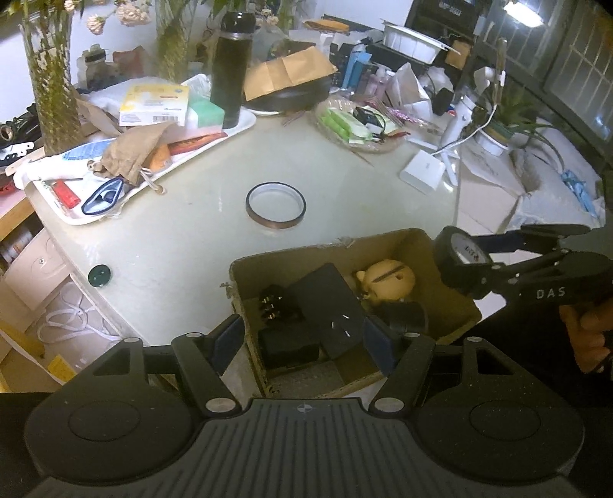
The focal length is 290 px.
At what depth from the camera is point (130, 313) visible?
262mm

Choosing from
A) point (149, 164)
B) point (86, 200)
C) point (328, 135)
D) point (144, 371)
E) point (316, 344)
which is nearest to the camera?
point (144, 371)

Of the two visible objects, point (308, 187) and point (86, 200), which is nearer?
point (86, 200)

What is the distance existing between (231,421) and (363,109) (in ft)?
2.299

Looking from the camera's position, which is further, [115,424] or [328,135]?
[328,135]

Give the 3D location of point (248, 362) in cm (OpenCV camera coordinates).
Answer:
(-5.5, 10.5, 26.3)

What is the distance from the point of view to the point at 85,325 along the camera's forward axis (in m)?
0.609

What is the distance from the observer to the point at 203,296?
29.8cm

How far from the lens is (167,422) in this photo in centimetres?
5.1

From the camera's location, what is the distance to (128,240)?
317 mm

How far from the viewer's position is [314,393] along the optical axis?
248 millimetres

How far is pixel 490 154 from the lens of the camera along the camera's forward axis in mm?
1392

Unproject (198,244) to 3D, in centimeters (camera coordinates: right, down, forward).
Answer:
(-13.2, -1.3, 34.0)

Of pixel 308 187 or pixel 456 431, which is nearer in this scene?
pixel 456 431

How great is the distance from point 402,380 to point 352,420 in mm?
21

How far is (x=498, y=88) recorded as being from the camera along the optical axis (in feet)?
1.437

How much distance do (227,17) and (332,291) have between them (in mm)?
479

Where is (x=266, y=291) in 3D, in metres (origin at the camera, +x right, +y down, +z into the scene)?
(-0.038, 0.037, 0.287)

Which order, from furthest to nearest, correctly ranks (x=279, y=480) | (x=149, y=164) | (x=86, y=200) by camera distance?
1. (x=149, y=164)
2. (x=86, y=200)
3. (x=279, y=480)

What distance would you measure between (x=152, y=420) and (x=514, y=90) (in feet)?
6.913

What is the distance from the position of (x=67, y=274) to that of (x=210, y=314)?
0.662m

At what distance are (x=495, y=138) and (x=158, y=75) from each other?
5.727 ft

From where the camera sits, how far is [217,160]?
453 mm
